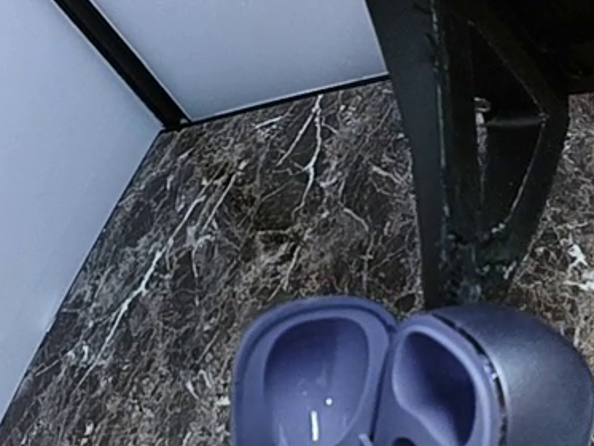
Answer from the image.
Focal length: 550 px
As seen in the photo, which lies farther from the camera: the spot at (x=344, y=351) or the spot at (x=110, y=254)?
spot at (x=110, y=254)

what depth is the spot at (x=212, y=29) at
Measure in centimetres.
72.7

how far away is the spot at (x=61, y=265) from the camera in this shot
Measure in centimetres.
70.3

